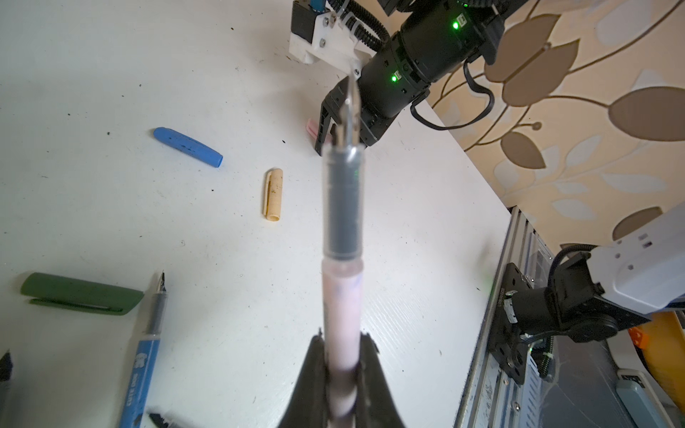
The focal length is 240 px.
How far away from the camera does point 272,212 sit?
247 mm

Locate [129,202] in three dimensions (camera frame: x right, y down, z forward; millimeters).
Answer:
(-174, -8, 195)

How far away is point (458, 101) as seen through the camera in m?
0.599

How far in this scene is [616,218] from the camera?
0.515 m

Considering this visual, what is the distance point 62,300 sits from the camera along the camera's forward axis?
0.150 meters

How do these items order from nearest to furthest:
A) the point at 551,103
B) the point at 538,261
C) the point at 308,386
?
the point at 308,386
the point at 551,103
the point at 538,261

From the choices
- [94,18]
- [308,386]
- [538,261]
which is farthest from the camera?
[538,261]

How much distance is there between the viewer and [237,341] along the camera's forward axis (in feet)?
0.643

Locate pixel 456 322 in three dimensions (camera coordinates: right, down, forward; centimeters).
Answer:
(16.0, 14.3, 33.5)

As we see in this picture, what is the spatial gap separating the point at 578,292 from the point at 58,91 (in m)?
0.579

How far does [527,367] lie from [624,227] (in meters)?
0.401

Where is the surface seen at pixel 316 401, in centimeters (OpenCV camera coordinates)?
(-0.7, 4.7, 6.3)

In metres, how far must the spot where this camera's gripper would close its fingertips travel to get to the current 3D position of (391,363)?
0.202

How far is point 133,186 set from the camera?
201 mm

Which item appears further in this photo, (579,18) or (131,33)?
(579,18)

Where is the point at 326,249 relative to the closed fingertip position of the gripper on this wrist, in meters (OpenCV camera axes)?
(-0.004, -0.041, -0.028)

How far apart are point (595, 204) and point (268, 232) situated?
0.694m

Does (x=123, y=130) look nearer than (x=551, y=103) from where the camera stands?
Yes

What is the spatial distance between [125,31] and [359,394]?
0.375 meters

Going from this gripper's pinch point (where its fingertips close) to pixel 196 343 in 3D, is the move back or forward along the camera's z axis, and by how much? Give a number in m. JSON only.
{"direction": "forward", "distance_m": 0.088}

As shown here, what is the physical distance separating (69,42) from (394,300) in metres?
0.407

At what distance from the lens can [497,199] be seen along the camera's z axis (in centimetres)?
56.7

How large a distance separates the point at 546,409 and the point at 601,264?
0.227 m

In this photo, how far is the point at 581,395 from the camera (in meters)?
0.418

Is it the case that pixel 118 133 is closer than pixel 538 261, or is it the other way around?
pixel 118 133

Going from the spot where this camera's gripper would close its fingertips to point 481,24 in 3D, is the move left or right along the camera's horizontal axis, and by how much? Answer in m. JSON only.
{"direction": "right", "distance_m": 0.103}

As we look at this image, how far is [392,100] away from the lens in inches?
9.11
